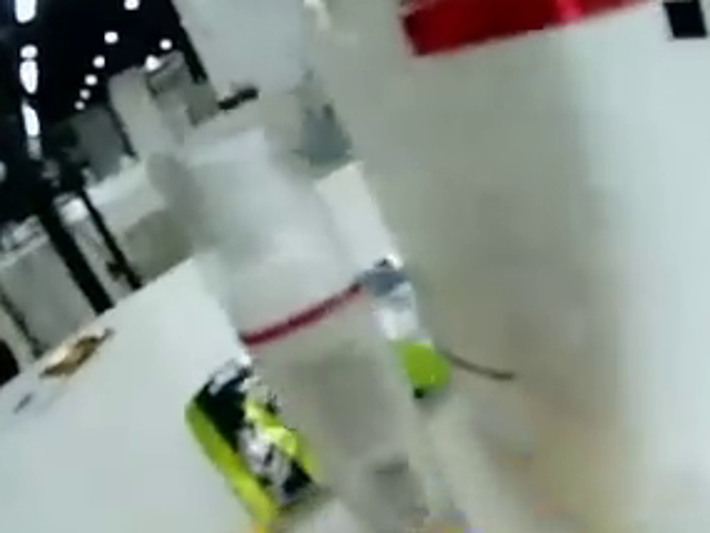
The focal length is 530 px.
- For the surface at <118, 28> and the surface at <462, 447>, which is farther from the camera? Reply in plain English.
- That's the surface at <118, 28>.
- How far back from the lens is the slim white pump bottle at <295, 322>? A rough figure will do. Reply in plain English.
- 10cm.
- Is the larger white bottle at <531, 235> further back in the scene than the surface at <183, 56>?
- no
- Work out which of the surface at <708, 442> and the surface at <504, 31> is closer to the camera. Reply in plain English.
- Going with the surface at <504, 31>.
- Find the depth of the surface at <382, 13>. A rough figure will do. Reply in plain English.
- The surface at <382, 13> sits about 9cm away.
